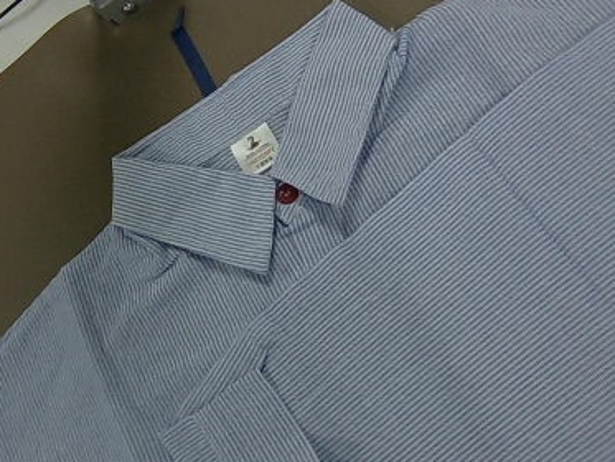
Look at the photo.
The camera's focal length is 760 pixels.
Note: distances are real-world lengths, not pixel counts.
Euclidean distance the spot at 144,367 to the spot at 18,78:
9 inches.
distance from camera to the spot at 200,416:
16 inches.
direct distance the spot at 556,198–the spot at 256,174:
6 inches.
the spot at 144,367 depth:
17 inches.
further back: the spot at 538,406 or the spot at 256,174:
The spot at 256,174.
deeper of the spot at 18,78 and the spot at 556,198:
The spot at 18,78.
